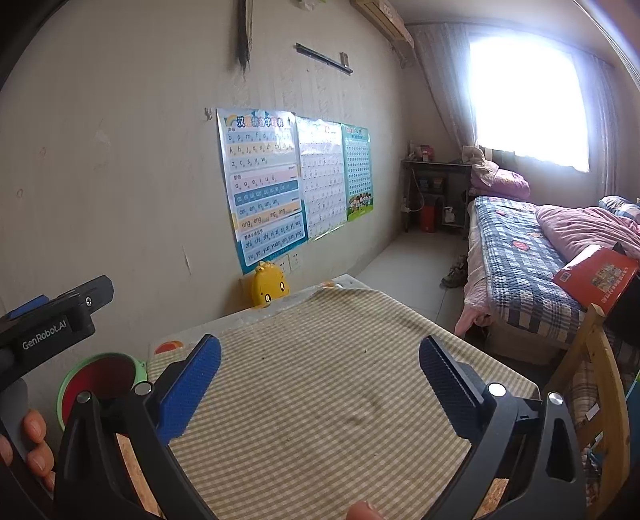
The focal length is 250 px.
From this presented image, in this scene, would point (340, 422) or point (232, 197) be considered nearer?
point (340, 422)

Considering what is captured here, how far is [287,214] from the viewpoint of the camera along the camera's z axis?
3.277ft

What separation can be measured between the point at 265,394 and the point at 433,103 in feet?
9.692

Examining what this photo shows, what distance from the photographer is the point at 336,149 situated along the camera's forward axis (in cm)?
120.7

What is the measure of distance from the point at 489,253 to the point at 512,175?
69.10 inches

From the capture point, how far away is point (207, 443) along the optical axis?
247 mm

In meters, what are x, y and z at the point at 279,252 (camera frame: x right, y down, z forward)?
(-0.167, -0.071, 0.994)

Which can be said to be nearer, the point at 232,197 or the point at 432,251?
the point at 232,197

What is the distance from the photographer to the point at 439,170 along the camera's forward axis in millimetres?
2199

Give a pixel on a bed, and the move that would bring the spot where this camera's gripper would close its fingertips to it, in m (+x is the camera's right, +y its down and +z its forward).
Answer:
(520, 260), offset (0.576, -0.062, 0.406)

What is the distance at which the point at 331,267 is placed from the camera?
1.352m

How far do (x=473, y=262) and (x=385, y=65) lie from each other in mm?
2065

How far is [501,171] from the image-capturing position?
5.561 feet

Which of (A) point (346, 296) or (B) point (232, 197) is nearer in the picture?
(A) point (346, 296)

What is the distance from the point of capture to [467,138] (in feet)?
6.358

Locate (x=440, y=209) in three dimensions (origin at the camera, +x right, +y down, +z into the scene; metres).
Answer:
(1.247, -0.621, 2.286)

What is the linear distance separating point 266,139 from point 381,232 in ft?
4.259

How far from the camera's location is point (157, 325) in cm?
59.3

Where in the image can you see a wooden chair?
[600, 400]
